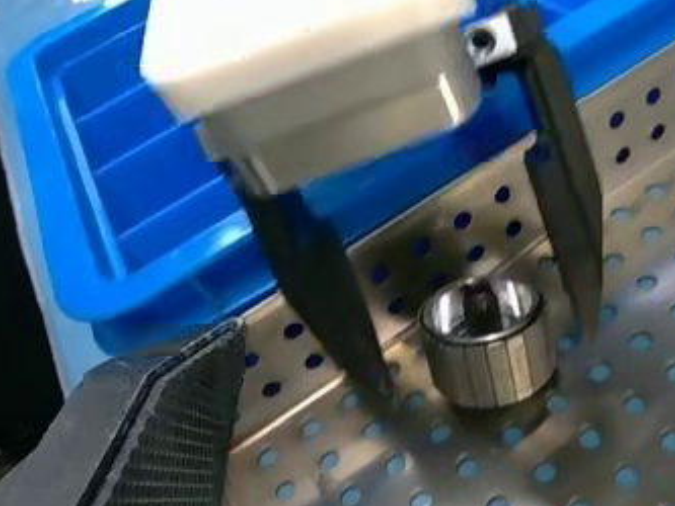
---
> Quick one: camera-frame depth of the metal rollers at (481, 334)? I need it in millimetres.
207
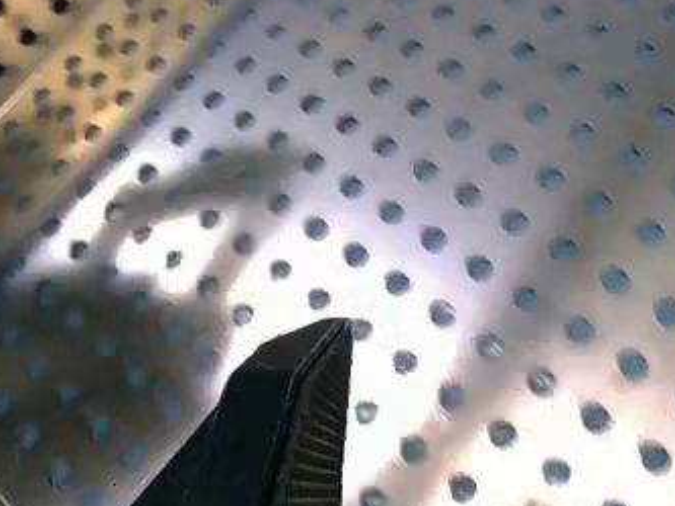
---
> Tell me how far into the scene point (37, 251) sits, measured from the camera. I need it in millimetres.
255
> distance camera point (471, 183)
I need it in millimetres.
214
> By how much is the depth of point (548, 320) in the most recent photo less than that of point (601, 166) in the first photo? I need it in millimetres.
59
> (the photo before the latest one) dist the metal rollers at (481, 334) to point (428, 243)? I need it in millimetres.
39
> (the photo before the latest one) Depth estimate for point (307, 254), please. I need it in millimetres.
197
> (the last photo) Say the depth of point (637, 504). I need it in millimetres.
168
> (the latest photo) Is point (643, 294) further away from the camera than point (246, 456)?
yes
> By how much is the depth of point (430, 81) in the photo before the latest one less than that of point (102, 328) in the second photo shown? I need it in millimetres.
121
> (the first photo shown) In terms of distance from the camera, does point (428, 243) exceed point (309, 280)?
yes
